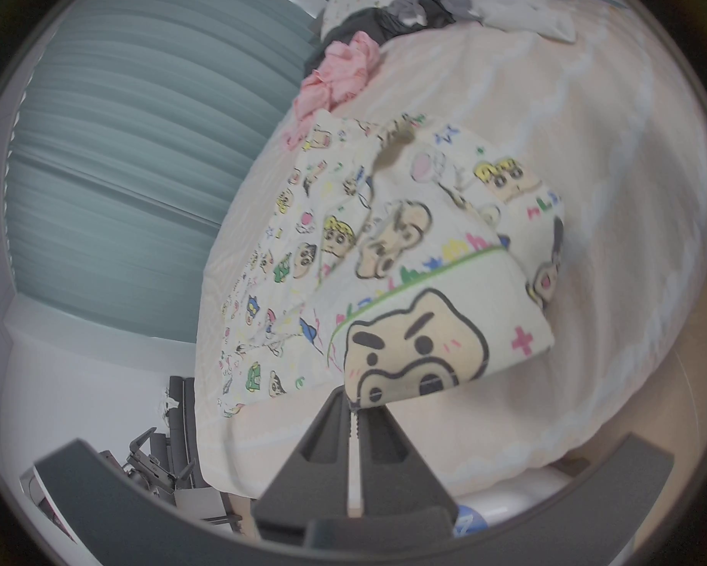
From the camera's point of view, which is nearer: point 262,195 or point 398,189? point 398,189
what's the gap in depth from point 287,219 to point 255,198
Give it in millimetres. about 296 millimetres
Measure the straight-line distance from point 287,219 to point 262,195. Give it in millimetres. about 327 millimetres
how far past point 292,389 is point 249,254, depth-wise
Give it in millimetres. about 264 millimetres
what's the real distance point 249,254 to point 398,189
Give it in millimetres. about 438 millimetres
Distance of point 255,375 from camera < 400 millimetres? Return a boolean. true
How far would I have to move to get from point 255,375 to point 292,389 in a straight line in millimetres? about 89 millimetres
